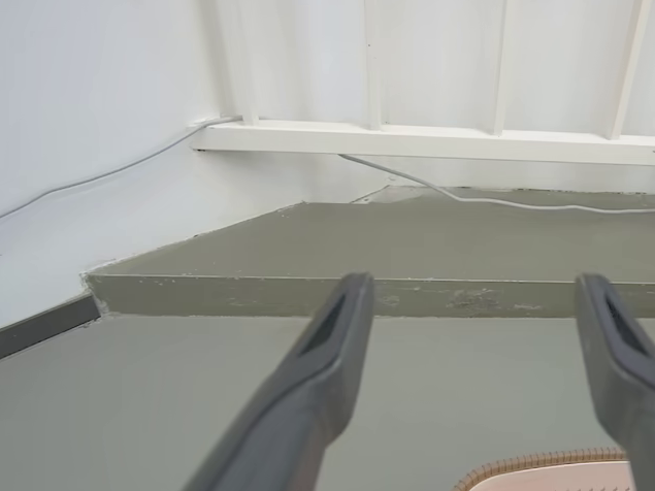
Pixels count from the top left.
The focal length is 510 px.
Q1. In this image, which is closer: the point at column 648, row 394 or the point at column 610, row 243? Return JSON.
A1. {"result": "point at column 648, row 394"}

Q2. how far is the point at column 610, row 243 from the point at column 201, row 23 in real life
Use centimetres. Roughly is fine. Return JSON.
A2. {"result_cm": 73}

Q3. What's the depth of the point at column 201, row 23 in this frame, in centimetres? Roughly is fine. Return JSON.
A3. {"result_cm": 77}

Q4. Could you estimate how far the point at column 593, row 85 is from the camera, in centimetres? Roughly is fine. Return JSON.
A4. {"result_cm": 91}

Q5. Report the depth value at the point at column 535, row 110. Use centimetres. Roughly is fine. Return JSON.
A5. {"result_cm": 95}

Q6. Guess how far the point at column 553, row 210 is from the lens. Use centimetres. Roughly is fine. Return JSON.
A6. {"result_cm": 92}

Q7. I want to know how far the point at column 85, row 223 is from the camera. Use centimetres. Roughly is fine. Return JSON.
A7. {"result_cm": 81}

